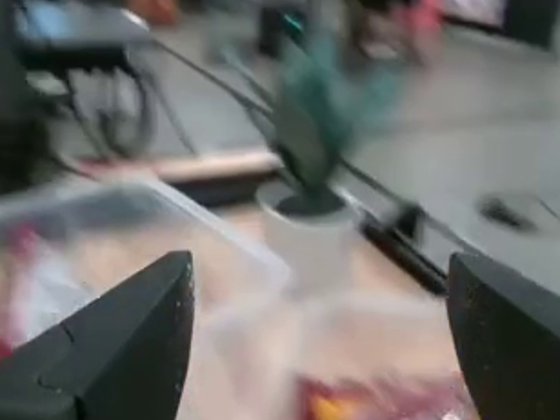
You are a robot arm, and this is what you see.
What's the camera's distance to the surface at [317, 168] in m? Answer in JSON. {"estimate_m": 0.548}
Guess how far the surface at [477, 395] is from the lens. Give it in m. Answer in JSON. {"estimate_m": 0.095}
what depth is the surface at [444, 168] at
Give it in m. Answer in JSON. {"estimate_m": 3.359}
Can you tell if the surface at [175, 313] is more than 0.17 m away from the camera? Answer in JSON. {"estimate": false}
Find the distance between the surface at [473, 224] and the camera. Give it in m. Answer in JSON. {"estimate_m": 2.755}
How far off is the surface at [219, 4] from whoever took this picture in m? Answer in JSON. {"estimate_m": 5.160}
